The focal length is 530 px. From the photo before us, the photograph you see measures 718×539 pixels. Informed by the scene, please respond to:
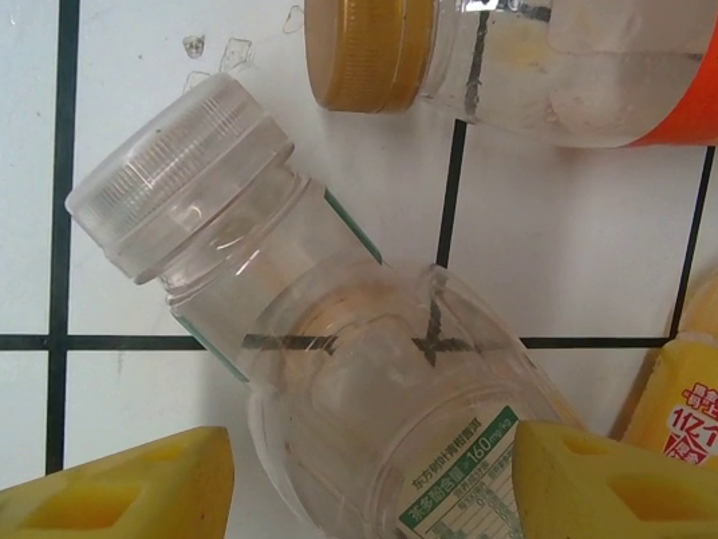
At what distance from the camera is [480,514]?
0.10 metres

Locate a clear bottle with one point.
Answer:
[359,384]

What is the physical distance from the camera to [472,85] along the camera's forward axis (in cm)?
11.0

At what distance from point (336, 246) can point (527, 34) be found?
5.6 centimetres

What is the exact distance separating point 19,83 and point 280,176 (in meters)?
0.07

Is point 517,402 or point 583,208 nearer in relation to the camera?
point 517,402

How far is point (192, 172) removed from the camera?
8.6 centimetres

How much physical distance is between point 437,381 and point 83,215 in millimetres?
69

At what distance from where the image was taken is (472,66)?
106mm

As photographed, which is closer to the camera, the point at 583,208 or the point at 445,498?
the point at 445,498

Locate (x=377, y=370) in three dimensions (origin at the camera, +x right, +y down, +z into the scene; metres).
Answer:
(0.003, 0.019, 0.100)

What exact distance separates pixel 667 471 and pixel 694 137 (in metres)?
0.09

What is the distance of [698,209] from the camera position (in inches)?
7.32

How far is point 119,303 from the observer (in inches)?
5.07

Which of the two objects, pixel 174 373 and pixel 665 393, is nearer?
pixel 174 373

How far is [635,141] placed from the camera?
0.12 metres

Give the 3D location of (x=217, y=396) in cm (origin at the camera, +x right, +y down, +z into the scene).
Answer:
(-3.8, 3.4, 14.1)

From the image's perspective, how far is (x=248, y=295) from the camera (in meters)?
0.10
